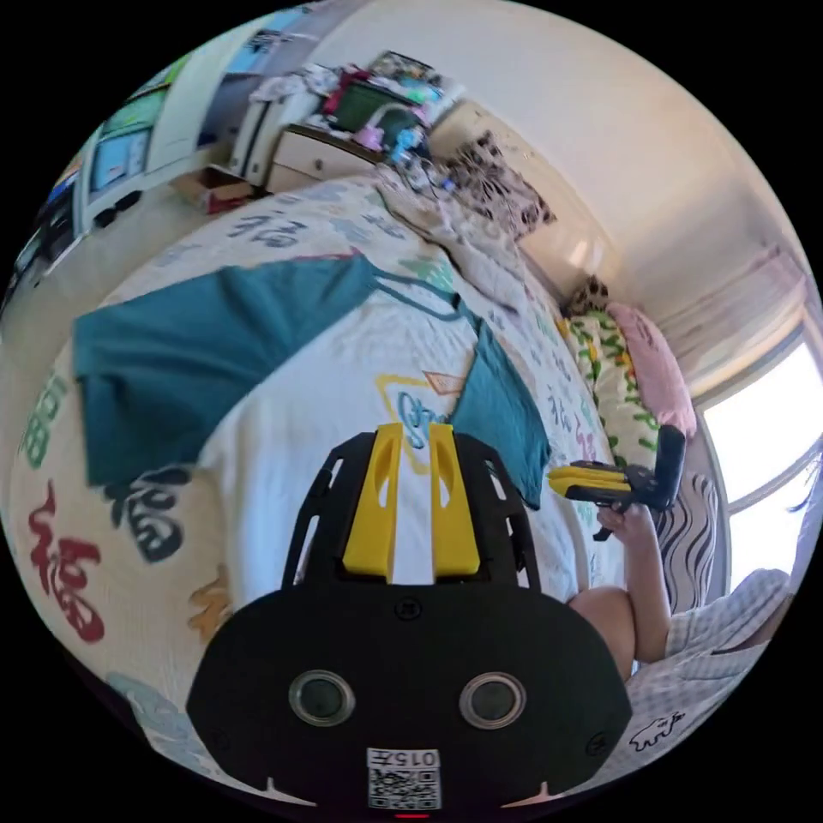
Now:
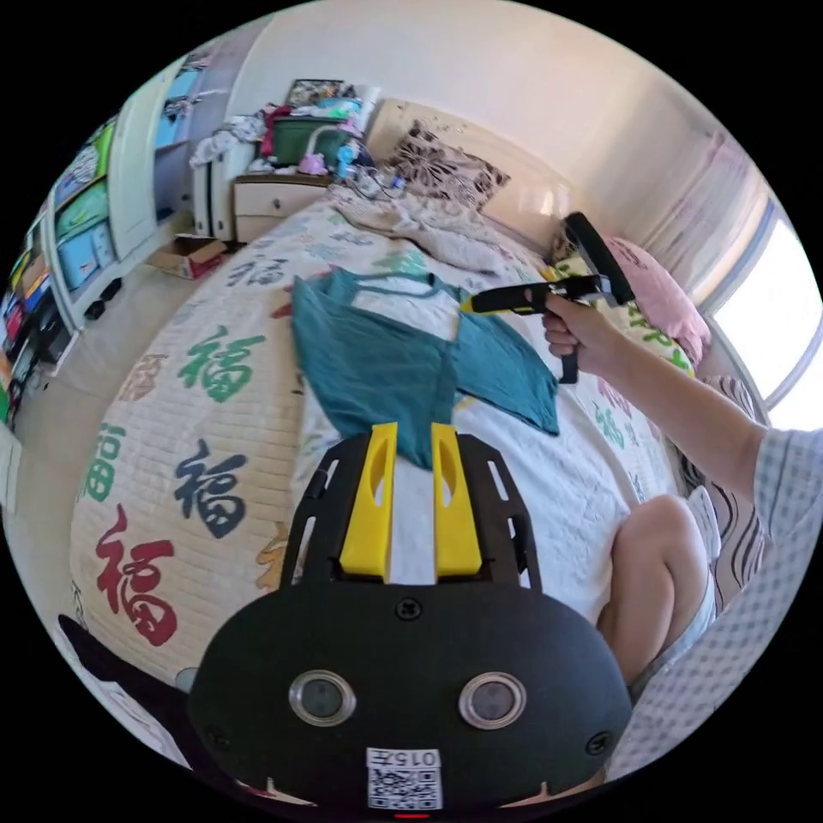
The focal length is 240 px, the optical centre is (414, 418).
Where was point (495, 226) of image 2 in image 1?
[525, 261]
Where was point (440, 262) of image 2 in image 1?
[467, 283]
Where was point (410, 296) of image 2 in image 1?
[430, 314]
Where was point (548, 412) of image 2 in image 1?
[534, 483]
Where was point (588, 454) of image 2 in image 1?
[558, 531]
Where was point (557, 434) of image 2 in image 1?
[537, 508]
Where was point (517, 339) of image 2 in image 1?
[523, 394]
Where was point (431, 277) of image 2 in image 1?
[456, 298]
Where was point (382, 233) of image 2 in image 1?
[417, 231]
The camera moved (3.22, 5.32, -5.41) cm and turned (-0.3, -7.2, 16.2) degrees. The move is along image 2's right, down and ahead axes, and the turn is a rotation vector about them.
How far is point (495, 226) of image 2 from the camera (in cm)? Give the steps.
Match in image 1: (525, 261)
Lens distortion: too large to triangulate
Estimated depth ≈ 142.1 cm
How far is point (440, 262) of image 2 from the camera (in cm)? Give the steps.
Match in image 1: (467, 283)
Lens distortion: too large to triangulate
Estimated depth ≈ 66.1 cm
